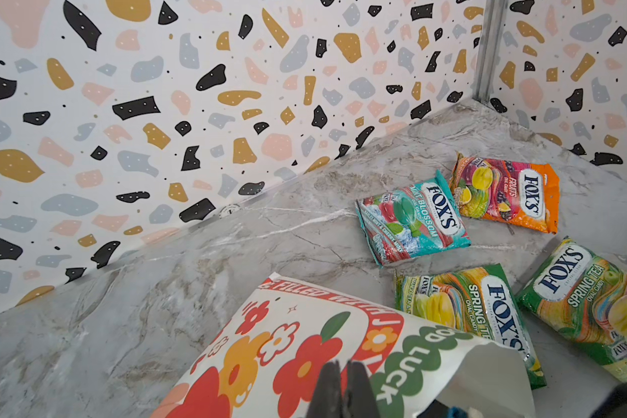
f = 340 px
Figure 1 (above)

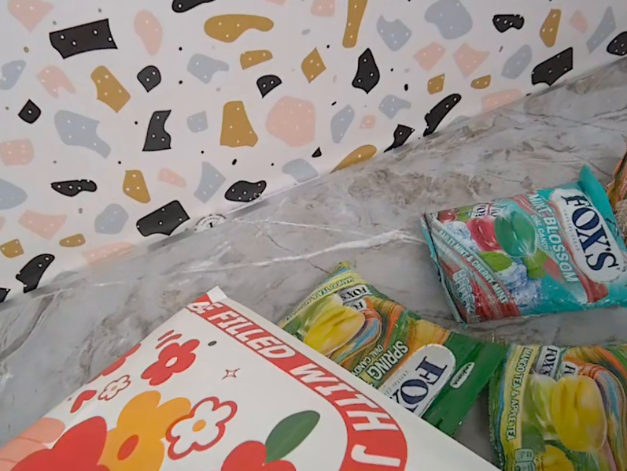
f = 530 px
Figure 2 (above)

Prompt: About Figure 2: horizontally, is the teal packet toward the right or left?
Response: right

